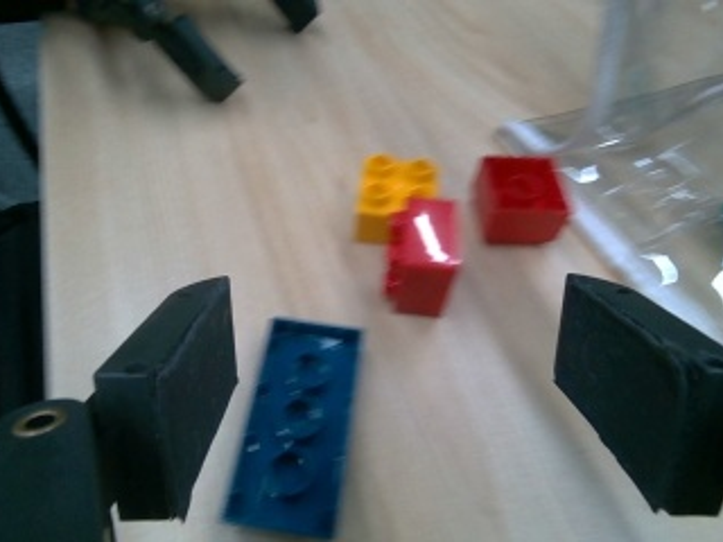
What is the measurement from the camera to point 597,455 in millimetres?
161

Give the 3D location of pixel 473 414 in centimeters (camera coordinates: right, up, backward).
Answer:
(3.8, -4.8, -16.6)

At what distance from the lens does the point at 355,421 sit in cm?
16.2

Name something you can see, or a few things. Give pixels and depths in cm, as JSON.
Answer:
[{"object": "yellow brick", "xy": [389, 193], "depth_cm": 19.0}, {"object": "flat blue brick", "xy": [294, 425], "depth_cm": 15.0}, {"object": "red brick", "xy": [520, 197], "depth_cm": 19.5}]

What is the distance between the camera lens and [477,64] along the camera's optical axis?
28.6 centimetres

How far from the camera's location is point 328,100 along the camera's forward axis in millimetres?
259

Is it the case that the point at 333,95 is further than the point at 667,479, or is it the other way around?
the point at 333,95

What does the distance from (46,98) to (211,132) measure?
0.293 feet

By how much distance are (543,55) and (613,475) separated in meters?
0.241

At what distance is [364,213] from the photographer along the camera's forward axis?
18.9 centimetres

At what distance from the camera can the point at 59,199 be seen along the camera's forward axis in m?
0.207

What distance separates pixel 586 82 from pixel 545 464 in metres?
0.221

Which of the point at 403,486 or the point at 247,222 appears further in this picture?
the point at 247,222

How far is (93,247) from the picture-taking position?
19.5cm

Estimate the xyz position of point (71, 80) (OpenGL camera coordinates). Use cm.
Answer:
(-15.3, 10.1, -25.5)

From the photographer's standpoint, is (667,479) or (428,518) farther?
(428,518)

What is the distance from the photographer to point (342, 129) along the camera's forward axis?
0.806ft

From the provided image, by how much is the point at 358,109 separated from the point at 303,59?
54 millimetres
